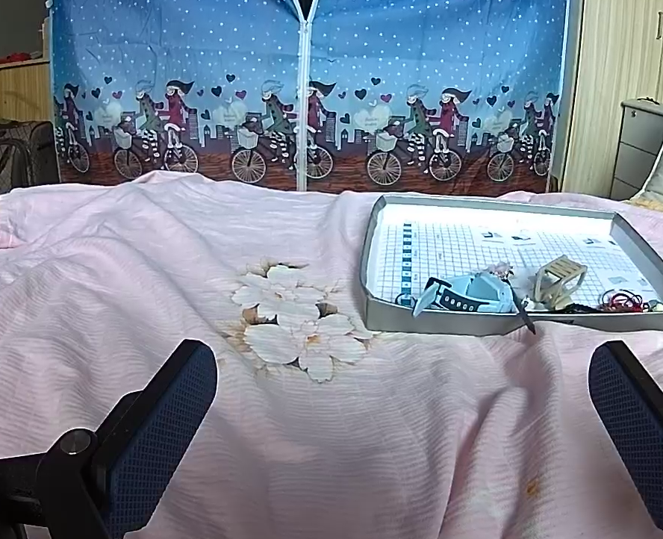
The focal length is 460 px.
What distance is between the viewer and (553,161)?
1311mm

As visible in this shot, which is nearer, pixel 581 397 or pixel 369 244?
pixel 581 397

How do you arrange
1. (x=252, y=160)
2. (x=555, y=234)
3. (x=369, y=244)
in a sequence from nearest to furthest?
(x=369, y=244) < (x=555, y=234) < (x=252, y=160)

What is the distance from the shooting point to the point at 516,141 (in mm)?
1221

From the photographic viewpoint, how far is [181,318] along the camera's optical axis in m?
0.37

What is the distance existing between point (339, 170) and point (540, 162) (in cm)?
63.4

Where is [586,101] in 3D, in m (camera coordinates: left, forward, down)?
(-0.802, 1.218, -0.525)

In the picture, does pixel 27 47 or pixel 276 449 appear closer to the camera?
pixel 276 449

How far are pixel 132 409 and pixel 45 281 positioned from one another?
14.70 inches

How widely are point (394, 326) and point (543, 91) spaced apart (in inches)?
43.72

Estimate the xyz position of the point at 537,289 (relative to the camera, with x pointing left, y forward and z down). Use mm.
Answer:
(-199, 414, 23)

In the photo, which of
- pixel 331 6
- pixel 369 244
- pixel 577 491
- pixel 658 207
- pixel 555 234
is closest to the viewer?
pixel 577 491

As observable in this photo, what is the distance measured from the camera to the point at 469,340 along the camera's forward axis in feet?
1.29

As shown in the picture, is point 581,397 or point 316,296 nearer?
point 581,397

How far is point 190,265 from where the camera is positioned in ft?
1.52

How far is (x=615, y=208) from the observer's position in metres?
0.64

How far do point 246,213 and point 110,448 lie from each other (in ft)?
1.82

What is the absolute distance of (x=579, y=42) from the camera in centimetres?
113.2

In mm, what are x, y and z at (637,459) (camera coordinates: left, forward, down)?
(-60, 72, 41)

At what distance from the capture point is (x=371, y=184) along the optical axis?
48.59 inches

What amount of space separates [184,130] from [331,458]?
108.0cm

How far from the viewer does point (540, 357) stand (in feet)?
1.05

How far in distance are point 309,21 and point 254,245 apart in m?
0.78
